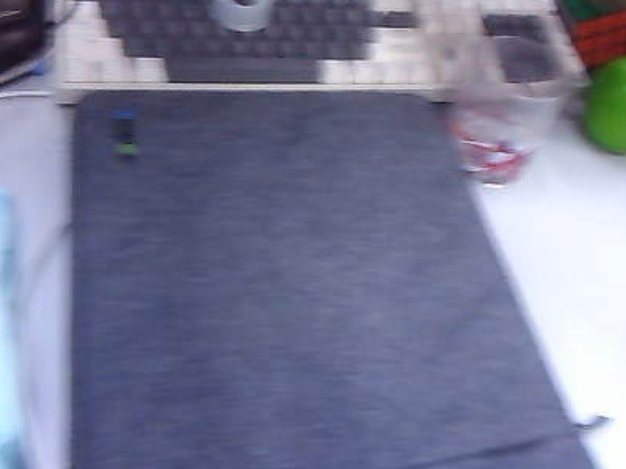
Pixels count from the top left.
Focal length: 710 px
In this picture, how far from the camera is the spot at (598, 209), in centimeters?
57.1 centimeters.
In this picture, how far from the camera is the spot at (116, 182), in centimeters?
47.5 centimeters.
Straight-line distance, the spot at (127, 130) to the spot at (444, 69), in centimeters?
26.2 centimeters.
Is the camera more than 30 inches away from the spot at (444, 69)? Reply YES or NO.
NO.
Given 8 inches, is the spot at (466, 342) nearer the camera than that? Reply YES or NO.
NO.
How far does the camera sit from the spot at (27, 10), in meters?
0.555 meters.
